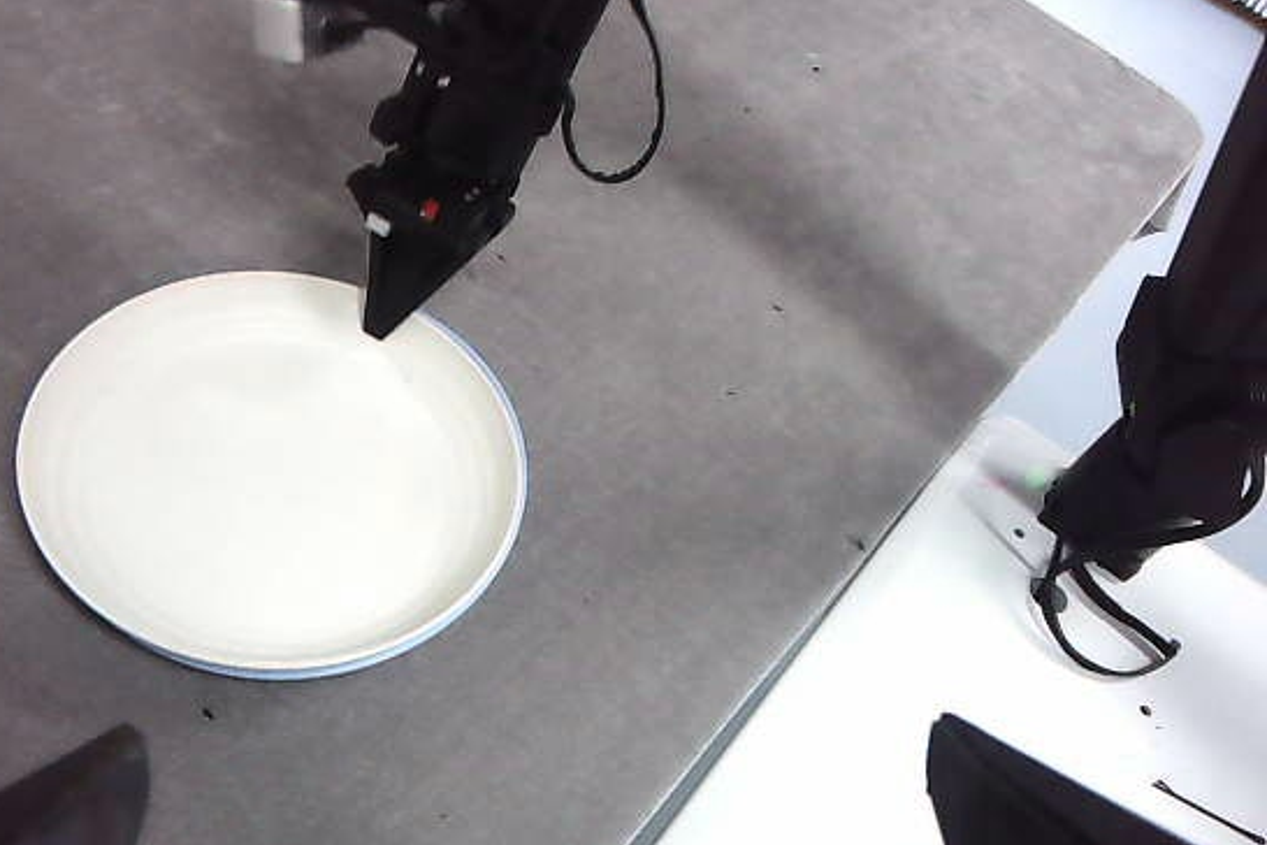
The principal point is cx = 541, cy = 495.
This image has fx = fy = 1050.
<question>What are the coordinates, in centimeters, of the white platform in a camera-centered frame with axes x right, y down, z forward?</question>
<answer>(14.2, 13.8, 45.0)</answer>
